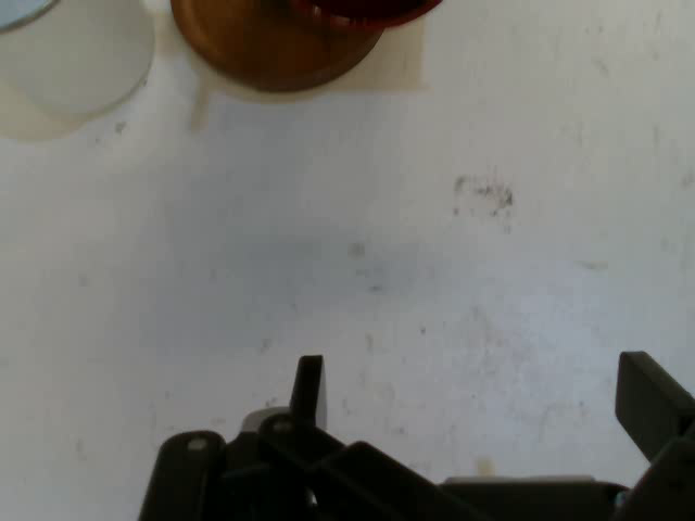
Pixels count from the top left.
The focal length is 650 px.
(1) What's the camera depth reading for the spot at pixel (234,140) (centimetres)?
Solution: 41.6 cm
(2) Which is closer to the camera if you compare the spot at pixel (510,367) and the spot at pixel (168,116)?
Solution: The spot at pixel (510,367)
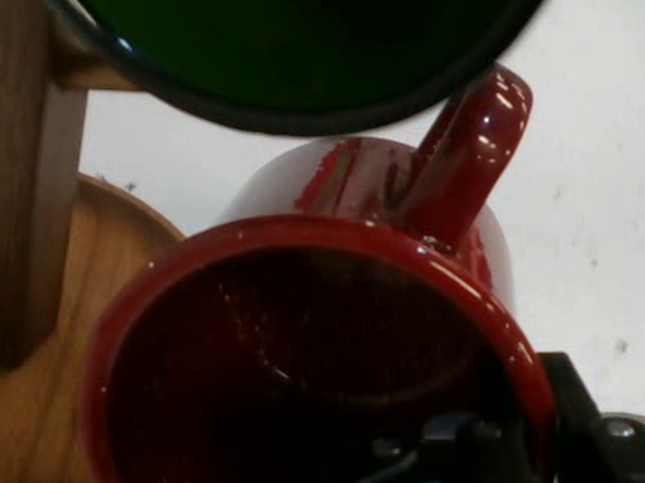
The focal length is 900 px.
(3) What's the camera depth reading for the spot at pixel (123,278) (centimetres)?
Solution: 34.4 cm
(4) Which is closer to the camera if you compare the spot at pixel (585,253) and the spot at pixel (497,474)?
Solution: The spot at pixel (497,474)
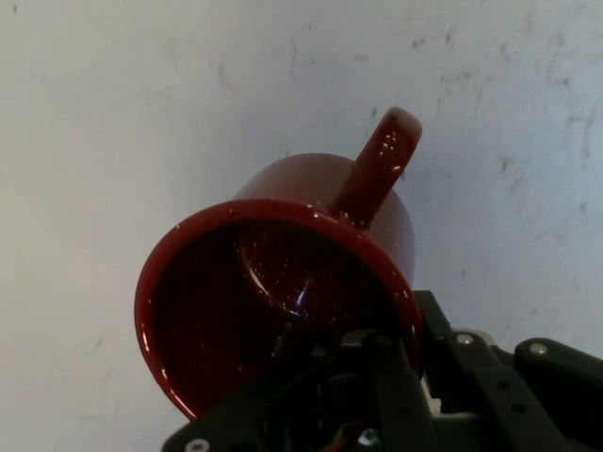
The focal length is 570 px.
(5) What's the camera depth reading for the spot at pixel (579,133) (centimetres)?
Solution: 27.1 cm
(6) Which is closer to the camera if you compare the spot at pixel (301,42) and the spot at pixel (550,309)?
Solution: The spot at pixel (550,309)
